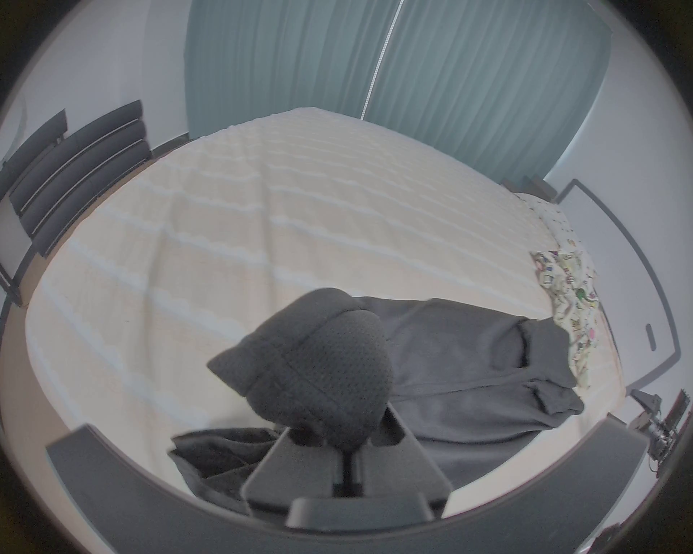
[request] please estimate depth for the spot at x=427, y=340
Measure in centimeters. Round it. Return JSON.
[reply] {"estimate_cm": 18}
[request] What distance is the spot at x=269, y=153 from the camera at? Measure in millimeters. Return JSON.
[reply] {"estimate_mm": 346}
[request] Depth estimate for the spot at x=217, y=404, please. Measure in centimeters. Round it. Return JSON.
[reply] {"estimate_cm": 10}
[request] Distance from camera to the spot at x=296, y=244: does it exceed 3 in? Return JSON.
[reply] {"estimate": true}
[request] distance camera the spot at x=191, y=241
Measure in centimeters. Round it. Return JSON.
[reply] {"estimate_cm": 18}
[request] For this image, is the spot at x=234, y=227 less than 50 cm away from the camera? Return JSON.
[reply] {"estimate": true}
